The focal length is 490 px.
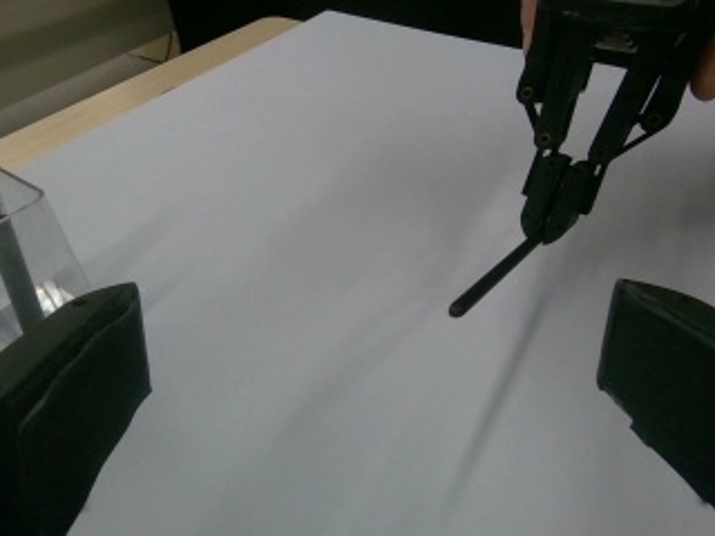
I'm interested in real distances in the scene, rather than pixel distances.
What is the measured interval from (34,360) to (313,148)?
0.35 metres

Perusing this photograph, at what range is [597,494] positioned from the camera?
0.21 meters

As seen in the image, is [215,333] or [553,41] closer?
[553,41]

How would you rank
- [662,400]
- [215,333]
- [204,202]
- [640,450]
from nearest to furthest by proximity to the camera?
[662,400] < [640,450] < [215,333] < [204,202]

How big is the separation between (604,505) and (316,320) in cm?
15.6

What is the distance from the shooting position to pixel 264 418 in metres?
0.23

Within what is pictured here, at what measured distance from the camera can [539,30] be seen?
21.2cm

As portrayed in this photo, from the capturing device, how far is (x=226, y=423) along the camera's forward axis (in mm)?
224

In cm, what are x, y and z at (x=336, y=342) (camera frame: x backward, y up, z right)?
(-25.8, -4.0, -1.2)

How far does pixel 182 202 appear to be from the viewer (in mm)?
341

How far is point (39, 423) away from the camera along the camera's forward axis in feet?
0.19

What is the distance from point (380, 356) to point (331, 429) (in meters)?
0.05

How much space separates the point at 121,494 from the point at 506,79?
1.561ft

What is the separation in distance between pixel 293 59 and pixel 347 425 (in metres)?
0.43

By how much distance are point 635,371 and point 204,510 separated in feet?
0.58

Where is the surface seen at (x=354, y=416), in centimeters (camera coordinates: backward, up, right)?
(-22.9, -7.0, -0.2)

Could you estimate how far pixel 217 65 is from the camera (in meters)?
0.55

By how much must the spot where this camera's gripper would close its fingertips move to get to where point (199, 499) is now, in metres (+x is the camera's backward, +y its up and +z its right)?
(-0.085, -0.090, -0.068)

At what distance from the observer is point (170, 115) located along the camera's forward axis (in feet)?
1.42

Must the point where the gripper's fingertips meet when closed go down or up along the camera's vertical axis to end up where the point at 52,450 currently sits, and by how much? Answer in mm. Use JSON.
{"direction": "down", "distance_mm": 17}

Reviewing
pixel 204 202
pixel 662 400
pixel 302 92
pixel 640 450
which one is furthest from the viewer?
pixel 302 92

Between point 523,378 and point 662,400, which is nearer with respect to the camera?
point 662,400

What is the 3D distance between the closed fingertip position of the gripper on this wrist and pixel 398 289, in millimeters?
175

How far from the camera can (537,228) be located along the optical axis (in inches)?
9.42

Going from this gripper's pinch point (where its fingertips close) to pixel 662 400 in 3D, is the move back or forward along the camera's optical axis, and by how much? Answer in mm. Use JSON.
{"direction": "back", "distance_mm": 33}

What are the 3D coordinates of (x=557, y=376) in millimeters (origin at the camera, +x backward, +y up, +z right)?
(-249, -54, 99)

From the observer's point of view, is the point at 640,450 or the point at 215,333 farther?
the point at 215,333
